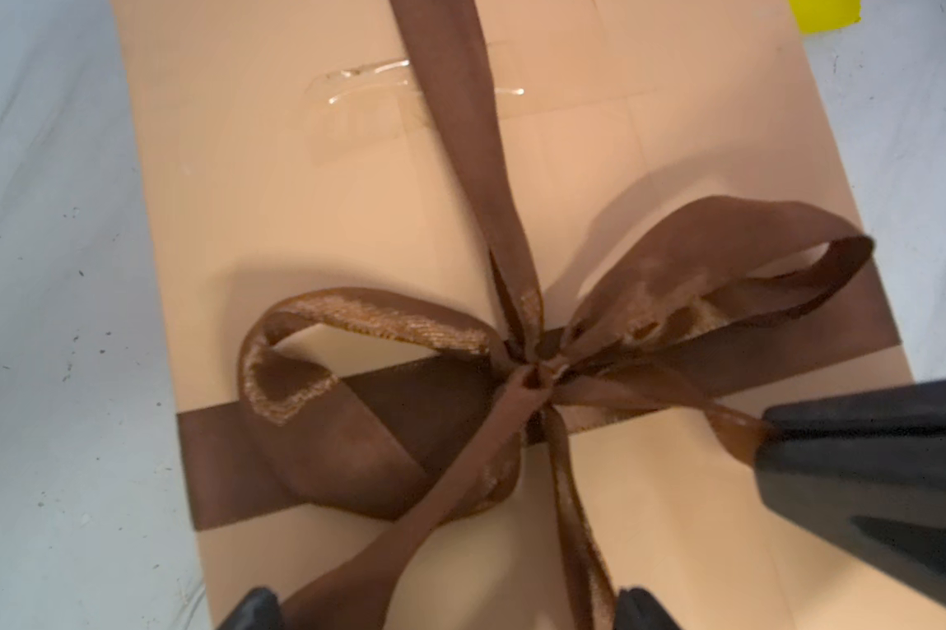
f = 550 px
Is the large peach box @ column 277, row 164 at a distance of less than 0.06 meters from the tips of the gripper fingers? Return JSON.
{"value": false}
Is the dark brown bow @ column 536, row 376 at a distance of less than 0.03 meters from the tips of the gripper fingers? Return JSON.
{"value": false}
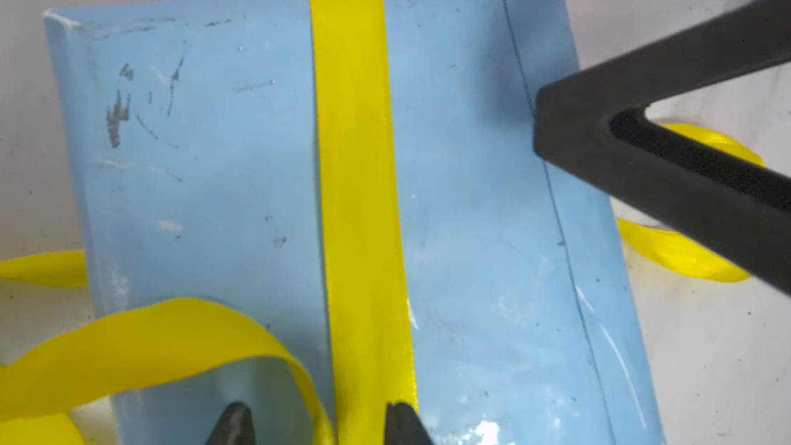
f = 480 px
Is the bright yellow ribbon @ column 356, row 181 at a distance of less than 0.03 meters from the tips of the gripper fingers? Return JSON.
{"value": false}
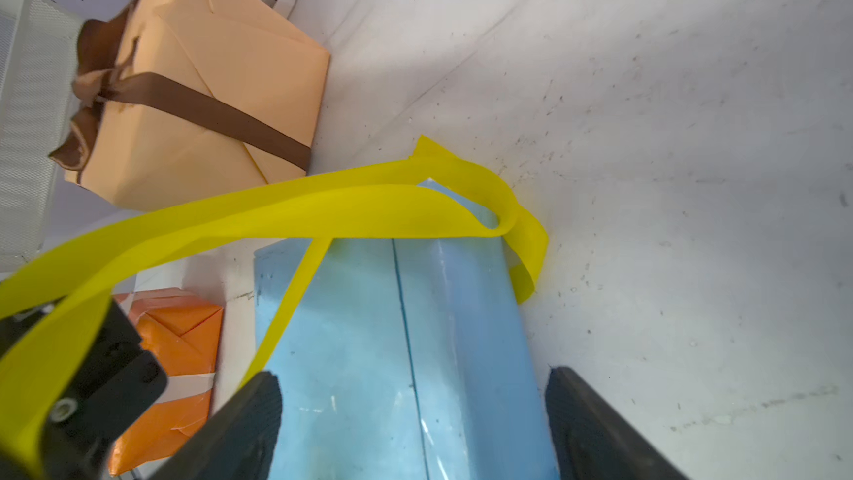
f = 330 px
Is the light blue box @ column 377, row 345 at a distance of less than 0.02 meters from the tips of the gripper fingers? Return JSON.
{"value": false}
